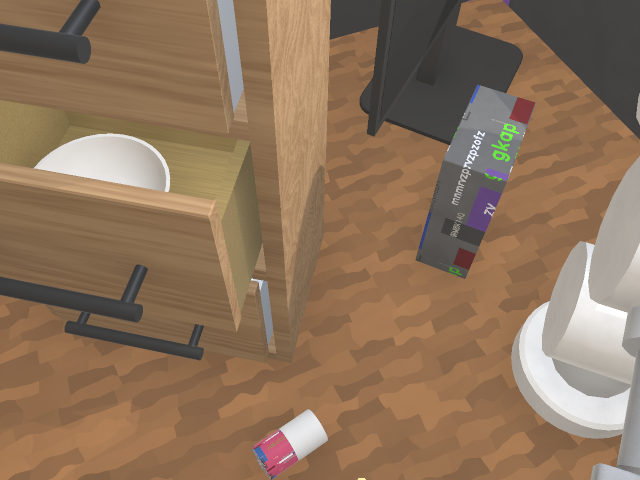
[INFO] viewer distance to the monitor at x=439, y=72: 81.1 centimetres
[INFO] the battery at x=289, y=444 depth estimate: 52.4 centimetres
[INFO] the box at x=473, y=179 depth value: 53.0 centimetres
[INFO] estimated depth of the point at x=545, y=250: 67.7 centimetres
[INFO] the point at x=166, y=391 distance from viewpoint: 58.2 centimetres
